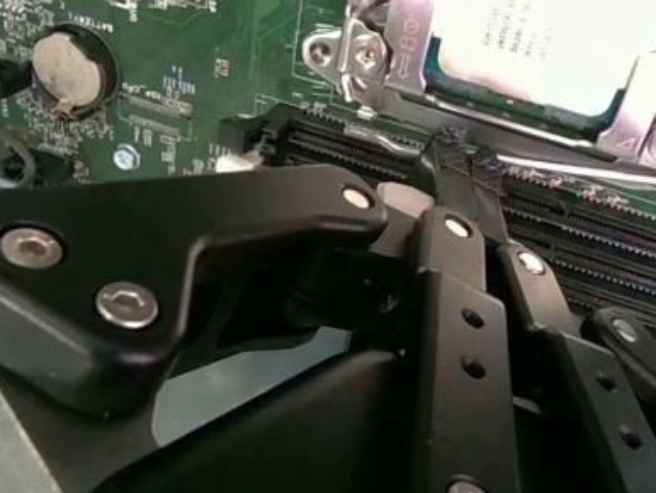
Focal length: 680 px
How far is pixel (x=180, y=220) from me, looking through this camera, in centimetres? Approx. 8.8 centimetres.
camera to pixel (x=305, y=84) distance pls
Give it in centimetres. Approx. 16.7 centimetres.
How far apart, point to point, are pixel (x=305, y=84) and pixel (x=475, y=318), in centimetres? Approx. 9.3 centimetres.
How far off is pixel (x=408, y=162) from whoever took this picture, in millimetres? Approx. 165 millimetres.
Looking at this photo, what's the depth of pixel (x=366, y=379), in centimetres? Approx. 8.3 centimetres.
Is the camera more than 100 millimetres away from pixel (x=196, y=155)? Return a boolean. True
